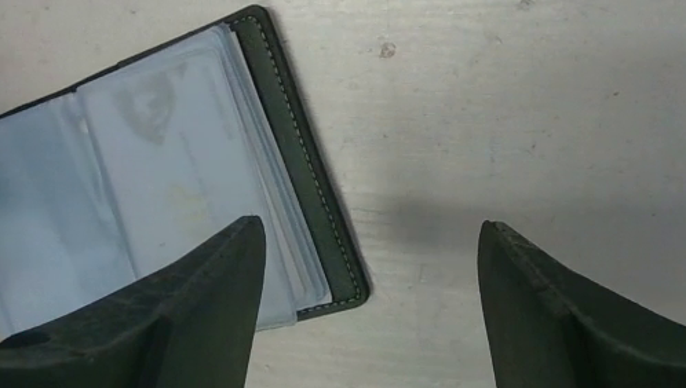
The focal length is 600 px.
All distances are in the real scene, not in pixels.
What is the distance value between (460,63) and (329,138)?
49mm

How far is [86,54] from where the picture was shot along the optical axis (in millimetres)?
216

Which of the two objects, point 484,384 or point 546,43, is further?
point 484,384

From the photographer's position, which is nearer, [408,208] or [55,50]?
[408,208]

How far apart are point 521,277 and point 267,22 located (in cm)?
12.3

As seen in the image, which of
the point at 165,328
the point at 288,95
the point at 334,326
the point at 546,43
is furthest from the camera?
the point at 334,326

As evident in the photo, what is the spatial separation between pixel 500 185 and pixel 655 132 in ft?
0.15

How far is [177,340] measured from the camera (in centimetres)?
8.5

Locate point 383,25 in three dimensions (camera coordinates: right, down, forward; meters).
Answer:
(0.013, -0.052, 0.181)

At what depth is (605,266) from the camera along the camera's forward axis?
0.18 metres

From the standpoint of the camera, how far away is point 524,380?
0.332 ft

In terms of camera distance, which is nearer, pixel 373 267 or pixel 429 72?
pixel 429 72

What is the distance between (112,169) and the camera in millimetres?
211

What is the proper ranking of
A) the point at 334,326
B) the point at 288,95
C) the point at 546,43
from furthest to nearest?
the point at 334,326
the point at 288,95
the point at 546,43

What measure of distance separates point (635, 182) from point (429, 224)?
6.4 centimetres

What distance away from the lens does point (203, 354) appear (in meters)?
0.10

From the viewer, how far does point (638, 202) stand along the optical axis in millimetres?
171

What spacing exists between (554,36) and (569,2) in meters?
0.01

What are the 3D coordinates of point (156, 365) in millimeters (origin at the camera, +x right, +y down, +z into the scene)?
(-23, 21, 78)

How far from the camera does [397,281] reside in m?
0.20

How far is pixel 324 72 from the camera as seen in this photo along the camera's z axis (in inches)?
7.51

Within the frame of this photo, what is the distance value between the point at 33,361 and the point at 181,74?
14.6 centimetres

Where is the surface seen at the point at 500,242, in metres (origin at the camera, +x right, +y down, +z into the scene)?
(0.032, 0.010, 0.121)
